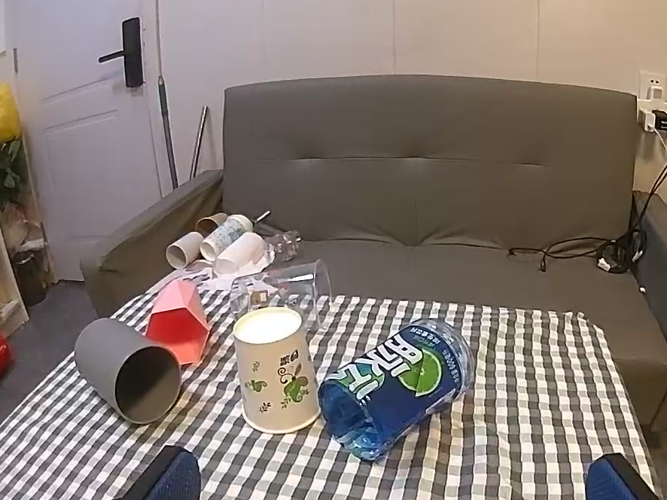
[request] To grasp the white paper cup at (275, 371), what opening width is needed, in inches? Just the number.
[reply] 2.3
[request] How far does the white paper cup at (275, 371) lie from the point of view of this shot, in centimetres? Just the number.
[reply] 33.5
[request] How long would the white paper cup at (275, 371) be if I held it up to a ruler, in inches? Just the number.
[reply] 3.9
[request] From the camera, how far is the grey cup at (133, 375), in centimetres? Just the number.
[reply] 38.6
